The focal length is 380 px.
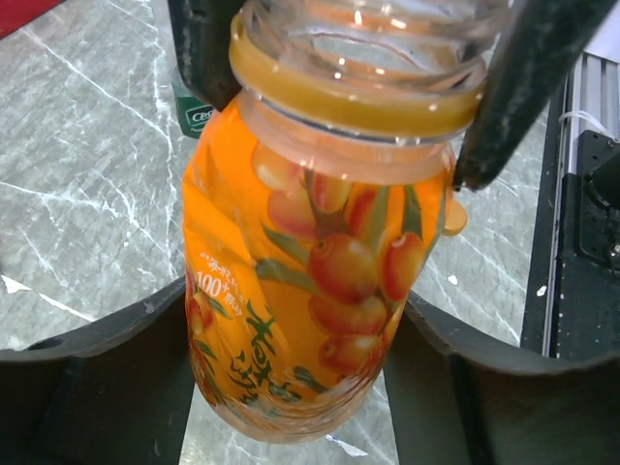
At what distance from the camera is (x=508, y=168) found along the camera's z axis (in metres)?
0.45

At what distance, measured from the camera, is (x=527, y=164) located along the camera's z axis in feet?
1.49

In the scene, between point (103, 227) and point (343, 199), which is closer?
point (343, 199)

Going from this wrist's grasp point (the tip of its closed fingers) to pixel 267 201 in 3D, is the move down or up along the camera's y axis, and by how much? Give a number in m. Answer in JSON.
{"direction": "up", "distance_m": 0.023}

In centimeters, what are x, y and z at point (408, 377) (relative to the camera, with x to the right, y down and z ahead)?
(2.7, 3.8, 10.1)

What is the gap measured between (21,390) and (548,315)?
41.8 cm

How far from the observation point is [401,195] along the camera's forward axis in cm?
5.4

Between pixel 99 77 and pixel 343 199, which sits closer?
pixel 343 199

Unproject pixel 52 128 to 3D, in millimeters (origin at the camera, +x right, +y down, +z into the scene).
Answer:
(-266, -111, 390)

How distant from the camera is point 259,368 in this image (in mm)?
80

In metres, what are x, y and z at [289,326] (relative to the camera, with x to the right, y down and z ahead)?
(-0.003, 0.016, 0.066)

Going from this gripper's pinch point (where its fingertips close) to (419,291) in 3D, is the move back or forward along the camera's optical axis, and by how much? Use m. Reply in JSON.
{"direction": "forward", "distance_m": 0.204}

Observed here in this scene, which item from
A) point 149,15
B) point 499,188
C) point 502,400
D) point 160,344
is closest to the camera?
point 502,400

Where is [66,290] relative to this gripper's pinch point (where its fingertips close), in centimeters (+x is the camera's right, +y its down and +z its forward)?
(-19.6, 2.8, 16.3)

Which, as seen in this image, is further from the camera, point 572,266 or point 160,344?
point 572,266

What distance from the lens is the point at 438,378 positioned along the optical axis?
0.08 m

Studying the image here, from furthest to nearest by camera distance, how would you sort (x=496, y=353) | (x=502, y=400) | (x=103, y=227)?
(x=103, y=227)
(x=496, y=353)
(x=502, y=400)

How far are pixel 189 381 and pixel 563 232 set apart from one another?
0.43 meters

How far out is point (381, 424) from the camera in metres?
0.29

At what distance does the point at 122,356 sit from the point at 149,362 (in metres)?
0.01

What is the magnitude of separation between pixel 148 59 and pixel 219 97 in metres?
0.48

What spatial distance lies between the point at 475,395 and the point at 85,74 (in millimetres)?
514

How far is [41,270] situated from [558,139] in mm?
597

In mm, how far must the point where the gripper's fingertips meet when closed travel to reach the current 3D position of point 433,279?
248

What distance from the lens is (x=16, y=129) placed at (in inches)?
15.11

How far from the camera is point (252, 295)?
70 mm

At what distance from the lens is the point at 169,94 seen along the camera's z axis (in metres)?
0.43
